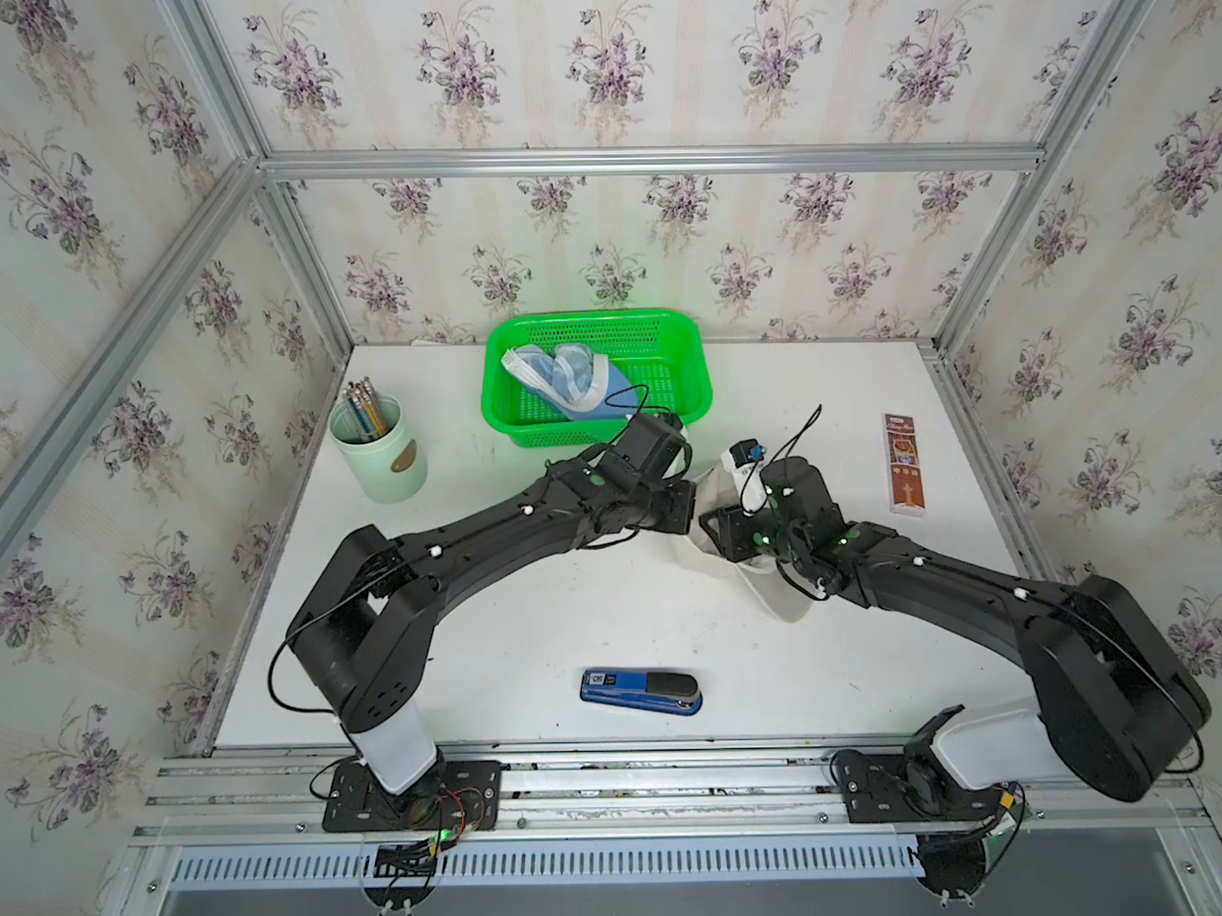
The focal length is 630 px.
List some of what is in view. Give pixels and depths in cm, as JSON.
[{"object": "coloured pencils bundle", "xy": [367, 413], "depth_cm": 92.3}, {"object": "mint green pencil cup", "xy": [390, 467], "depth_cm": 93.8}, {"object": "red bookmark strip", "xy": [905, 479], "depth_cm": 102.2}]
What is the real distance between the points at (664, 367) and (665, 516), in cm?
48.3
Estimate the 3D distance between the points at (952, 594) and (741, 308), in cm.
77.2
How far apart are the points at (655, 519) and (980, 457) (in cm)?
68.1
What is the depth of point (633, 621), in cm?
88.6
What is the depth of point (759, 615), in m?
0.884
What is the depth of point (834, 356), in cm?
123.4
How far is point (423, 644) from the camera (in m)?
0.447
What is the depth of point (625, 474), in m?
0.663
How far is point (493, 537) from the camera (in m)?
0.523
